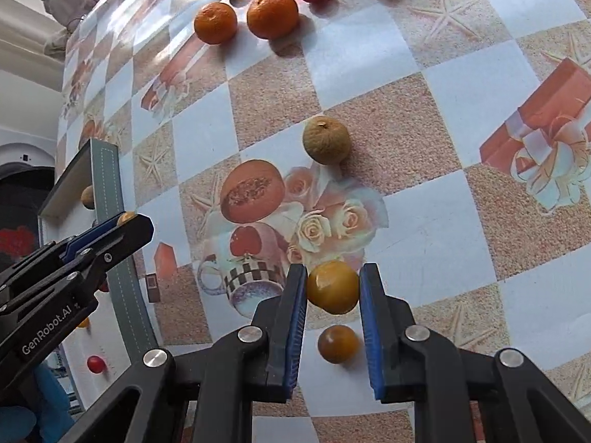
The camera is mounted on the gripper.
Any idea how wide the small brown round fruit near 326,138 is? (Unit: millimeters) Digits only.
27
